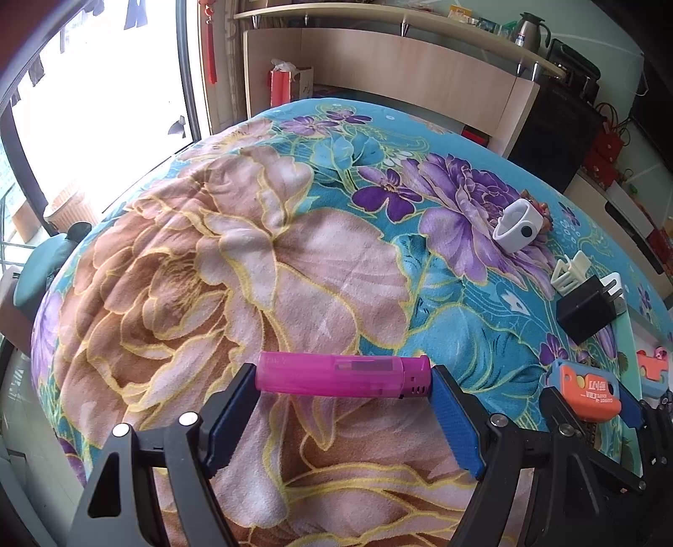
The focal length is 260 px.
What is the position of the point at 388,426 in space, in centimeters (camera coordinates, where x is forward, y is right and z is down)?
(11.8, 2.4, 6.6)

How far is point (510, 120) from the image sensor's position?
0.709 metres

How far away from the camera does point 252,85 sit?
2.987 feet

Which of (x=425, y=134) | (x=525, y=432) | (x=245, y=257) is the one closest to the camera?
(x=525, y=432)

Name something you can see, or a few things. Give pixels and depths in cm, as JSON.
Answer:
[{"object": "pink lighter", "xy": [343, 375], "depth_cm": 10.9}]

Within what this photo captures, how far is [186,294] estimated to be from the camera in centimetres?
14.0

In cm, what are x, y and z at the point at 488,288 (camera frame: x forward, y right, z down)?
(17.4, 11.1, -0.7)

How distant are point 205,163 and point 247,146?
2.03 inches

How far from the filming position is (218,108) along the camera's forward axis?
984mm

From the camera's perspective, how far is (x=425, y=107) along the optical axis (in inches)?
42.06

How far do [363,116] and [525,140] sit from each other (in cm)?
105.9

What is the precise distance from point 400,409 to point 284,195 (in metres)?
0.172

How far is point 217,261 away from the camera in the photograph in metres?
0.153

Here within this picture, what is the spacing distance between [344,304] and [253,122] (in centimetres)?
28.9

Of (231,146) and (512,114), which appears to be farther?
(512,114)

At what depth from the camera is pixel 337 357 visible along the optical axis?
0.376ft

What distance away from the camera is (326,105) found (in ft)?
1.106

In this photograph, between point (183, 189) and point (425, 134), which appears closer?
point (183, 189)
